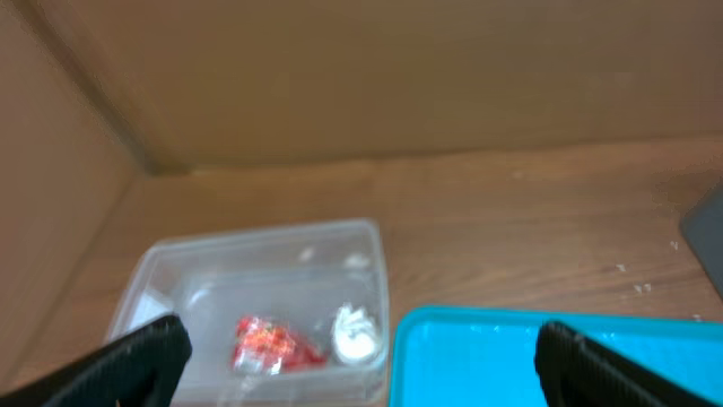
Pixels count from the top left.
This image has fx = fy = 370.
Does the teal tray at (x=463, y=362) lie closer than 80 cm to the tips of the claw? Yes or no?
yes
